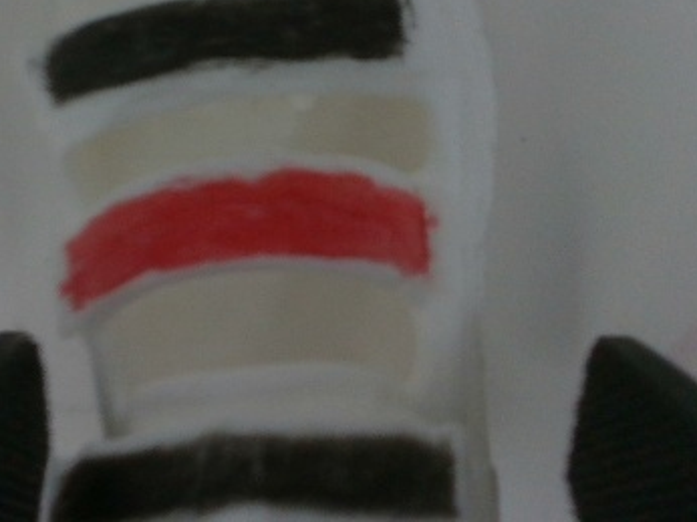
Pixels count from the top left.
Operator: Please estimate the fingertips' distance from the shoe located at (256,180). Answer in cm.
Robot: ~4.2 centimetres
